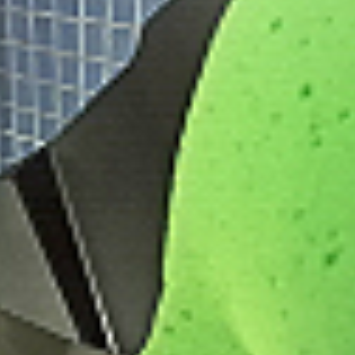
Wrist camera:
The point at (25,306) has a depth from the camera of 50 cm.
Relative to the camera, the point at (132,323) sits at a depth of 45 cm.
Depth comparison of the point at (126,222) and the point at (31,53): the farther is the point at (31,53).
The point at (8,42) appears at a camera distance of 87 cm.
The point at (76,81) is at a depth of 80 cm.
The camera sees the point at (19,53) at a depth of 87 cm.
